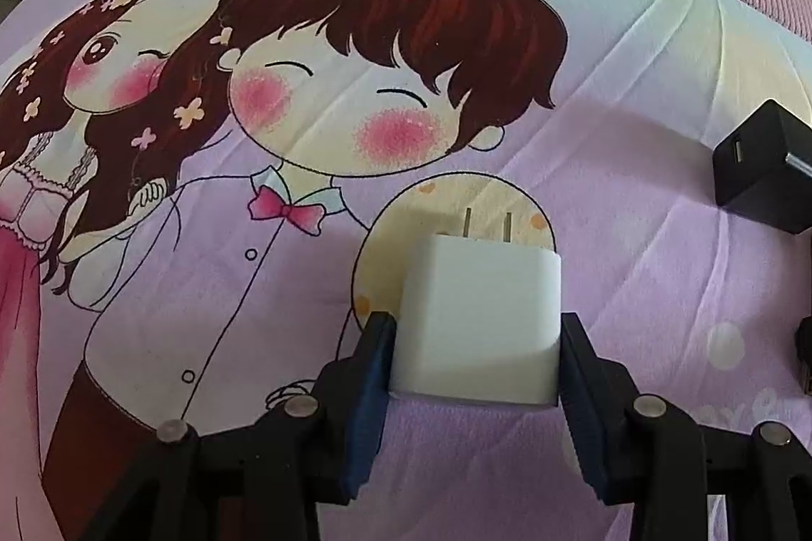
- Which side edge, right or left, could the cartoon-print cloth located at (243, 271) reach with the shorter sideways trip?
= left
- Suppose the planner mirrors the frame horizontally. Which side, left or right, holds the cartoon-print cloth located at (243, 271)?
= right
